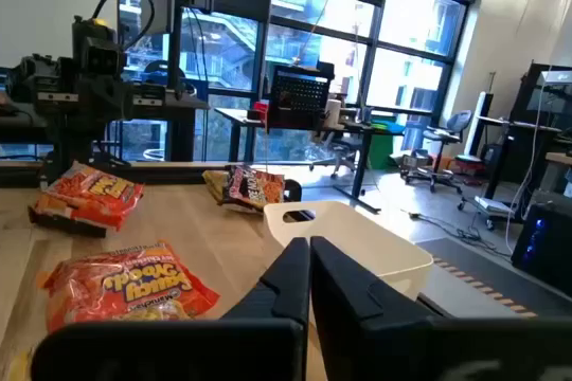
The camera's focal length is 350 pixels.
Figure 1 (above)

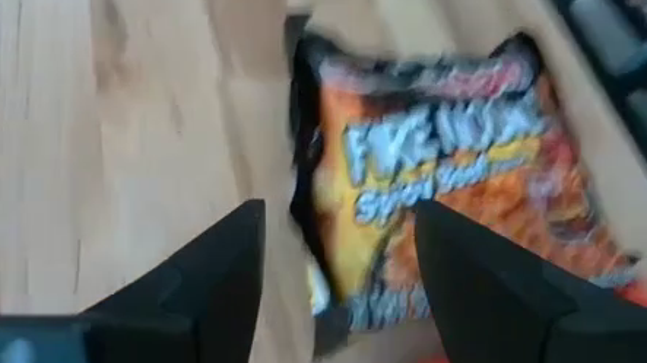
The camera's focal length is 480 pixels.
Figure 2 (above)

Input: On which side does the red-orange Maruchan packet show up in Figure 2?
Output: right
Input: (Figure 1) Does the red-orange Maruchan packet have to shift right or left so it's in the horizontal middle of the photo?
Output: right
